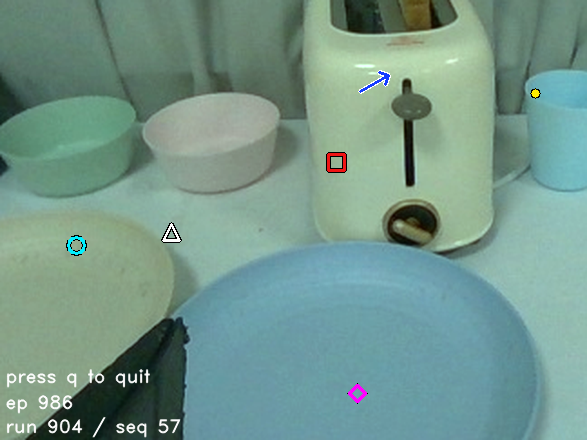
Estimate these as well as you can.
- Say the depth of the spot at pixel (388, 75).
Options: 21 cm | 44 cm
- 44 cm
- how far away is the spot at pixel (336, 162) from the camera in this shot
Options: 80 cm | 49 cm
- 49 cm
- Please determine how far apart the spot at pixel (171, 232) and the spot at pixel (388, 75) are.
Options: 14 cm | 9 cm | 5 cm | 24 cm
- 24 cm
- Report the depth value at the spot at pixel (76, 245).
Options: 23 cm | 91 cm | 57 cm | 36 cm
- 57 cm
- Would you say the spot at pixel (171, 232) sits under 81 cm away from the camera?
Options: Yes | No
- Yes
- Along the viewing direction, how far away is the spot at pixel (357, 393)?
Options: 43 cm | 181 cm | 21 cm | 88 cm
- 43 cm
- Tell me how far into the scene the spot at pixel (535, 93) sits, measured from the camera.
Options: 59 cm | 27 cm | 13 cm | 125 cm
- 59 cm
